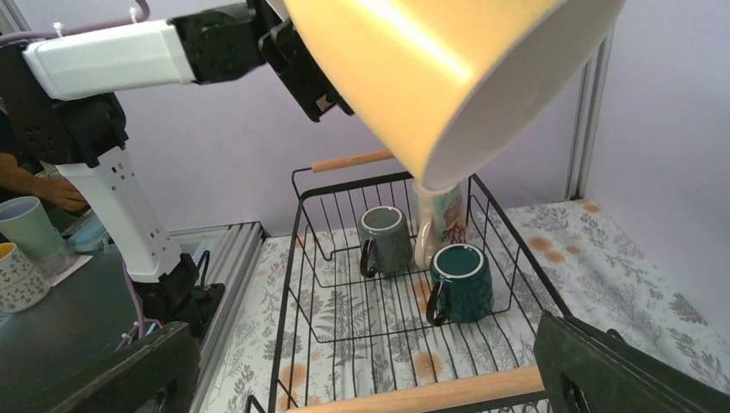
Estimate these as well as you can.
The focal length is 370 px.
the yellow mug at (x=447, y=70) is the destination; in depth from the camera, the dark teal mug at (x=462, y=296) goes closer
Horizontal side of the fingertips where the yellow mug at (x=447, y=70) appears: right
For the yellow mug at (x=447, y=70) versus the dark teal mug at (x=462, y=296) in the camera frame, the vertical direction is up.
The sideways direction that takes the gripper toward the dark teal mug at (x=462, y=296) is right.
